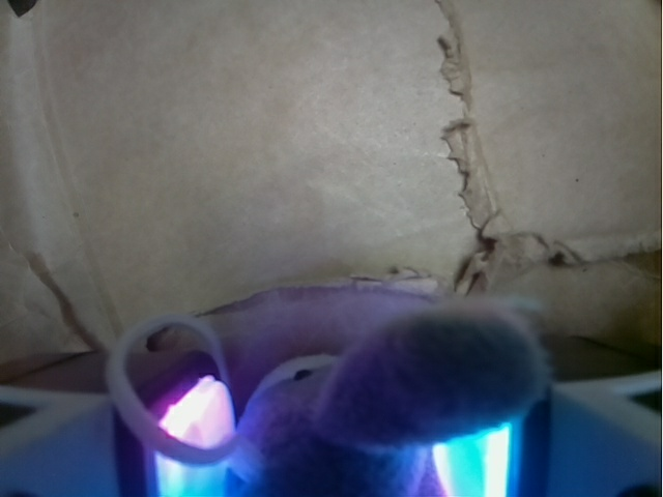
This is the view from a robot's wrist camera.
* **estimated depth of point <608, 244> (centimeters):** 7
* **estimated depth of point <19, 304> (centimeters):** 8
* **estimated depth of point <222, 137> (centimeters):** 7
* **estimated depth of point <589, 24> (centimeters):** 6
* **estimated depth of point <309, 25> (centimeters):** 7
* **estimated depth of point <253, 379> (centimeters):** 8
